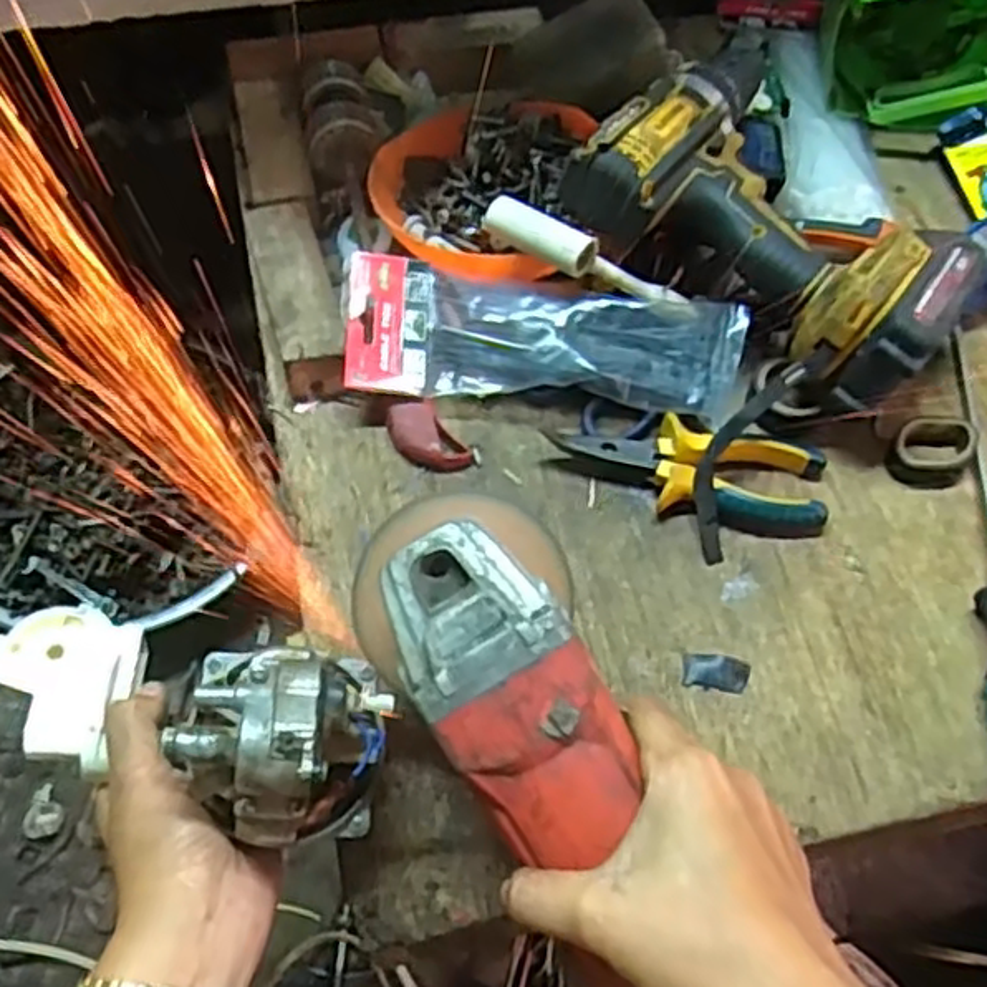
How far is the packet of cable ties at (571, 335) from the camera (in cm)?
55.2
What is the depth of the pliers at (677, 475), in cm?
54.2
